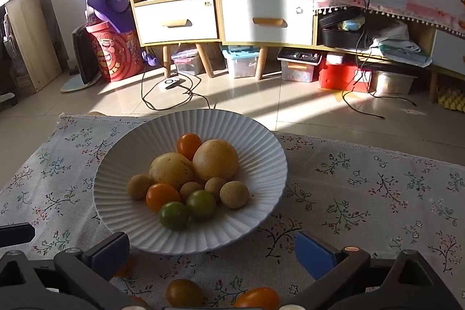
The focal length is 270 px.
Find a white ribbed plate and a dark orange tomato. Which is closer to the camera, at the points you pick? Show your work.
White ribbed plate: at (261, 150), depth ≈ 29.9 cm
Dark orange tomato: at (184, 291), depth ≈ 20.2 cm
Depths: 20.2 < 29.9
Answer: dark orange tomato
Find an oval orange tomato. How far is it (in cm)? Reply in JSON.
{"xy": [257, 298], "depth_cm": 18.4}
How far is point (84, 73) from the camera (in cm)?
125.8
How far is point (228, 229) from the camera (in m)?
0.229
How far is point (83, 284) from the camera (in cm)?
6.3
